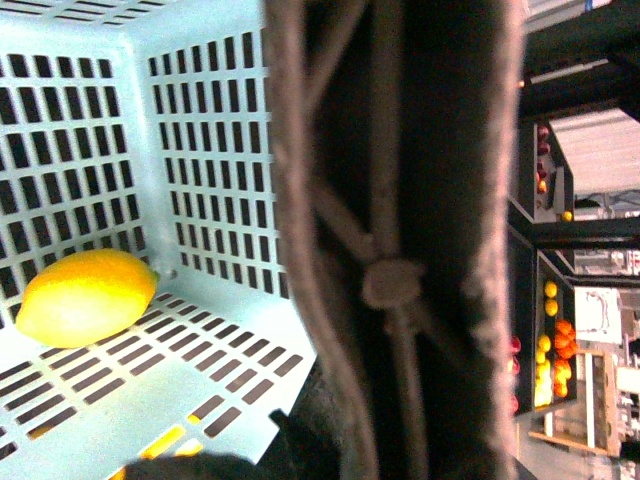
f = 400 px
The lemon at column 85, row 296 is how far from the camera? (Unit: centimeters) About 25.2 cm.
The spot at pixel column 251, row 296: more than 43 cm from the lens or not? no
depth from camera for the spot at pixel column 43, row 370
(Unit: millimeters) About 250 mm.
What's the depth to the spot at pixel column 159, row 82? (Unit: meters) The camera is 0.289 m from the spot at pixel column 159, row 82.
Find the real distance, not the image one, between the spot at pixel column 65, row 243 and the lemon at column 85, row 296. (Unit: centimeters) It's about 5.2 cm.
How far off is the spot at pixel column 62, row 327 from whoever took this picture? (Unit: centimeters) Around 24.9 cm.
